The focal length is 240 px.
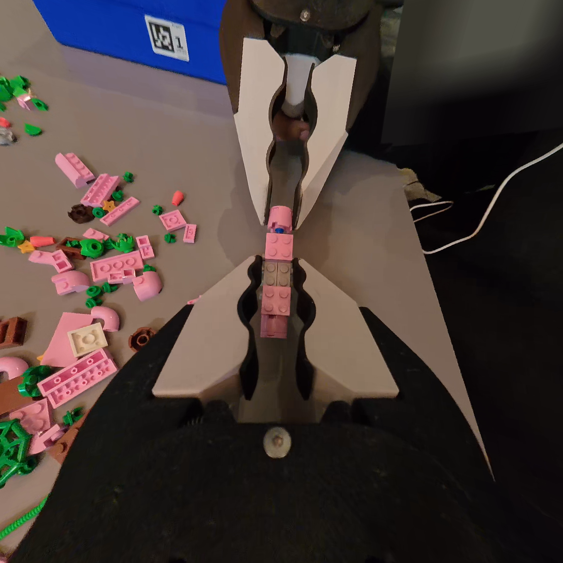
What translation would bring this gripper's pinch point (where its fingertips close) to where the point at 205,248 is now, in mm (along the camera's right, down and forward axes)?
(-61, -12, 38)

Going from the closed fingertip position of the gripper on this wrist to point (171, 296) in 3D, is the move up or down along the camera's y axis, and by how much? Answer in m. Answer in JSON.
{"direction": "down", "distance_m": 0.025}

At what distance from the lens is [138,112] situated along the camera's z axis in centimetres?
24.8

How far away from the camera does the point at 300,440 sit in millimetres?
51

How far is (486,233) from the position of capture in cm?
19.2

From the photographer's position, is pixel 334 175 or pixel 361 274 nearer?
pixel 361 274

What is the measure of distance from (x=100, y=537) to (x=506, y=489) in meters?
0.227

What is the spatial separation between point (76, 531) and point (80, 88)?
0.369 m

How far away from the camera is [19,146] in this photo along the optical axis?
0.204m

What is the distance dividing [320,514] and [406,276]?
20.7 centimetres

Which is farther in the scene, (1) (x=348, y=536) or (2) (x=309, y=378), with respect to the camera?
(2) (x=309, y=378)

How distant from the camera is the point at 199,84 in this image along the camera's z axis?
0.288m

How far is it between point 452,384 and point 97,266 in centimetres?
27.1

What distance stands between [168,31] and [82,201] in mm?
219

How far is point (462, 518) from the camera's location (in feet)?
0.133

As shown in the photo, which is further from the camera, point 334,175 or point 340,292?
point 334,175

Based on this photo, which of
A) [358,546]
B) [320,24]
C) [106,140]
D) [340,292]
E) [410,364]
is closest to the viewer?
[358,546]

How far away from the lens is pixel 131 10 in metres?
0.240

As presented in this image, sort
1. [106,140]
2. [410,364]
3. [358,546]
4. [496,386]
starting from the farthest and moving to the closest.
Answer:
[106,140] > [496,386] > [410,364] > [358,546]

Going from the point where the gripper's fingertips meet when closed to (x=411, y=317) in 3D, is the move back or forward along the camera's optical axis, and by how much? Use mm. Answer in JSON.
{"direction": "forward", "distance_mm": 42}

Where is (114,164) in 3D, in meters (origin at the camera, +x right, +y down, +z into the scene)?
(-0.150, -0.105, 0.212)

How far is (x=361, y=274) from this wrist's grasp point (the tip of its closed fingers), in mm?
88

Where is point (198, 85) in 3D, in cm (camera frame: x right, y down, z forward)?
(-10.0, -23.9, 28.7)

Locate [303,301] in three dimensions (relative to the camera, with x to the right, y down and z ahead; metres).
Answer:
(0.010, 0.009, 0.106)

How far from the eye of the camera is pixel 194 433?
0.051 m

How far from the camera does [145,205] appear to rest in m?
0.199
